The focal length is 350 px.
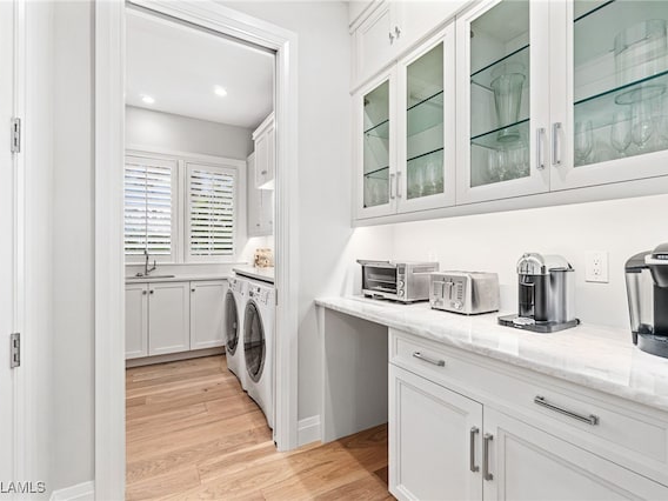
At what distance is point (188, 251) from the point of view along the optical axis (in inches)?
163

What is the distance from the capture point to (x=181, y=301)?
3809 mm

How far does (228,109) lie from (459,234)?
3132 millimetres

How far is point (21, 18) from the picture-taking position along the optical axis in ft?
3.65

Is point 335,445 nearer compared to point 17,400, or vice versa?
point 17,400

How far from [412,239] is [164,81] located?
9.22 feet

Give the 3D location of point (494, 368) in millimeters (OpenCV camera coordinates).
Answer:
(520, 382, 1118)

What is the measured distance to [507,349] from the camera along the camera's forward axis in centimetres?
108

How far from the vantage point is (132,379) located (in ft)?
10.6

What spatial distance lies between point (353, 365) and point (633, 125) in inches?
70.9

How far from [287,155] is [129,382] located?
8.47ft

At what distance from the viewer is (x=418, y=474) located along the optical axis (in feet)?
4.69

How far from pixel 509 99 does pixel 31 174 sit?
5.91ft

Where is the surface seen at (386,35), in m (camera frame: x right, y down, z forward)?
(0.30, -1.23, 2.00)

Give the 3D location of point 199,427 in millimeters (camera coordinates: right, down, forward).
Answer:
(-895, 1179, 2337)

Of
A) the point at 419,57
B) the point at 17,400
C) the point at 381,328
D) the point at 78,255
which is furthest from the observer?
the point at 381,328

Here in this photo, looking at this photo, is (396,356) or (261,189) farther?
(261,189)

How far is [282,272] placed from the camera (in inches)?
81.0

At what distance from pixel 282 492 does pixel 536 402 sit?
130 centimetres

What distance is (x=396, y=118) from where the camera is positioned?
6.45 feet

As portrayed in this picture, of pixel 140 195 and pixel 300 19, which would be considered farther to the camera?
pixel 140 195

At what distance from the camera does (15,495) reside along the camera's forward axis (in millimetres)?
1076

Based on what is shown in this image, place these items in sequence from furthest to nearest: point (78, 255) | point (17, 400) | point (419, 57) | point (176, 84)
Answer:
1. point (176, 84)
2. point (419, 57)
3. point (78, 255)
4. point (17, 400)
